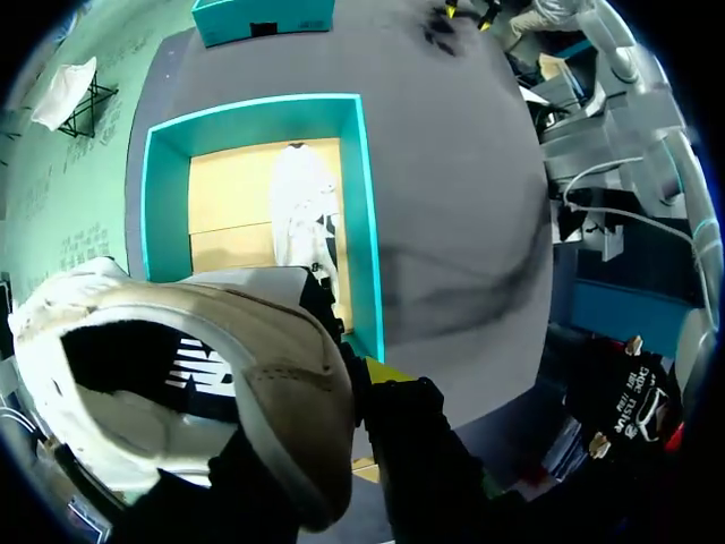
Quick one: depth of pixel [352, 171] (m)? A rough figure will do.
approximately 0.32 metres
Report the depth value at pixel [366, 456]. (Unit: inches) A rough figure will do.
approximately 19 inches
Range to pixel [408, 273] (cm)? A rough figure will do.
approximately 45 centimetres
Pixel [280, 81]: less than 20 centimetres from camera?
no
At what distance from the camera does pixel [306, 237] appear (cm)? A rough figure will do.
approximately 31 centimetres
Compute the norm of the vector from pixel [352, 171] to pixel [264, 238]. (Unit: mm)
approximately 181 millimetres
